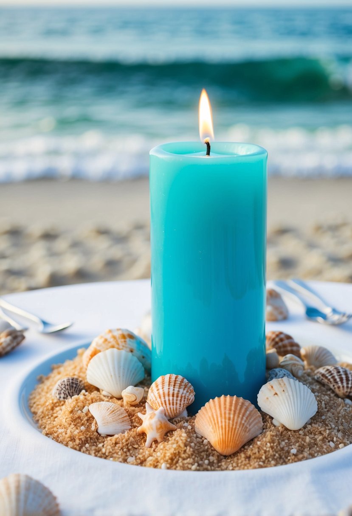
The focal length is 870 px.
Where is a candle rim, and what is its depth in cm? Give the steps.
Location: (200, 147)
Edge pixels: (150, 150), (267, 152)
Size in the image = √((267 − 150)² + (152 − 150)²) = 117 px
Real size ≈ 7.6 cm
Depth = focal length × real size ÷ size in the image = 870 × 7.6 ÷ 117 = 56.5 cm
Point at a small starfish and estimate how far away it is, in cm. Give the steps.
Location: (154, 424)
Edge pixels: (148, 403), (150, 447)
Size in the image = √((150 − 148)² + (447 − 403)²) = 44 px
Real size ≈ 2.7 cm
Depth = focal length × real size ÷ size in the image = 870 × 2.7 ÷ 44 = 53.4 cm
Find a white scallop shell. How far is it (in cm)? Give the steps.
Location: (287, 402)
Edge pixels: (260, 389), (313, 414)
Size in the image = √((313 − 260)² + (414 − 389)²) = 59 px
Real size ≈ 3.7 cm
Depth = focal length × real size ÷ size in the image = 870 × 3.7 ÷ 59 = 54.6 cm
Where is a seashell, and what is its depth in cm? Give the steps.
Location: (228, 423)
Edge pixels: (194, 424), (262, 422)
Size in the image = √((262 − 194)² + (424 − 422)²) = 68 px
Real size ≈ 4.1 cm
Depth = focal length × real size ÷ size in the image = 870 × 4.1 ÷ 68 = 52.5 cm
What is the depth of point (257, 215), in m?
0.542
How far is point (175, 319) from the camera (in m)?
0.553
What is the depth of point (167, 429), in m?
0.529
